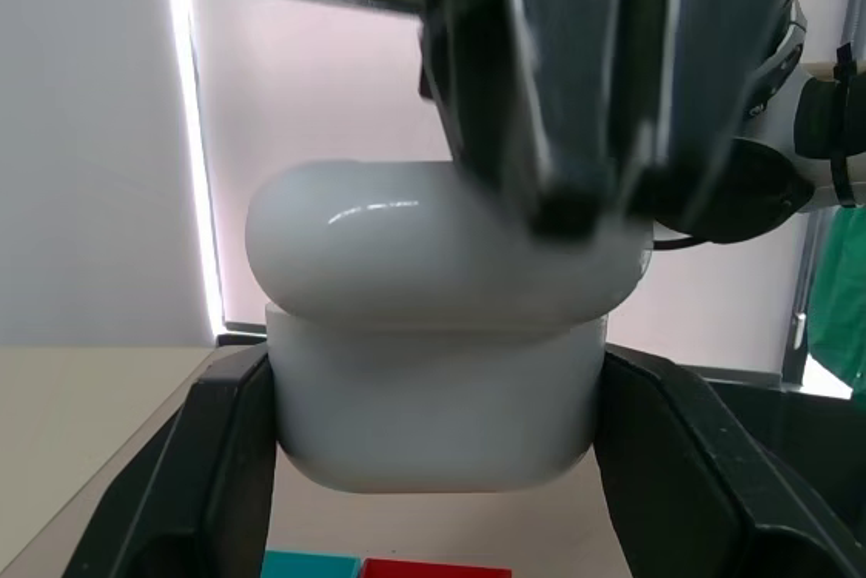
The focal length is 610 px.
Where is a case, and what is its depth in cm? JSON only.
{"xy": [435, 346], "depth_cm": 8.2}
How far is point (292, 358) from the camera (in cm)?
8.5
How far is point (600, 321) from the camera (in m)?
0.084
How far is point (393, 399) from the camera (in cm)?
8.5
